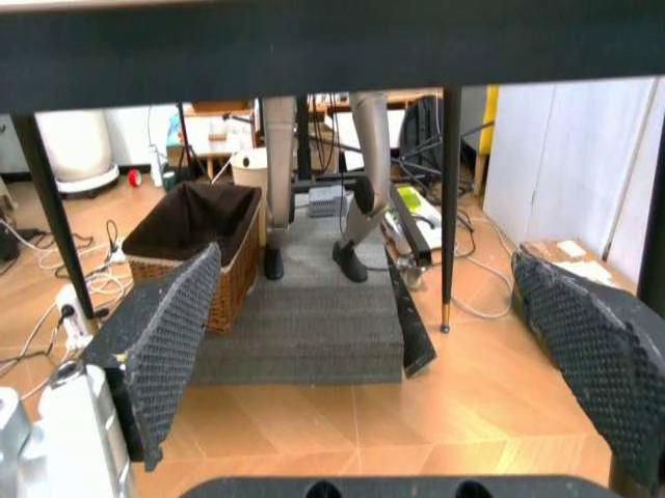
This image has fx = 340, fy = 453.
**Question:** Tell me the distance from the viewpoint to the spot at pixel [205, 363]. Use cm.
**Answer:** 105.0 cm

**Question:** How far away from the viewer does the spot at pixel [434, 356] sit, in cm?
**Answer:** 106.0 cm

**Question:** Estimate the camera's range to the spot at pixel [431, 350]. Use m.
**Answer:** 1.073 m

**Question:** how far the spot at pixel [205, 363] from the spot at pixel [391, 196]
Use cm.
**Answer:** 116.4 cm

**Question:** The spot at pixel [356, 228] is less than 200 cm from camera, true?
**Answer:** yes

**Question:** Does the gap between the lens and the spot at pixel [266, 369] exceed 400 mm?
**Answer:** yes

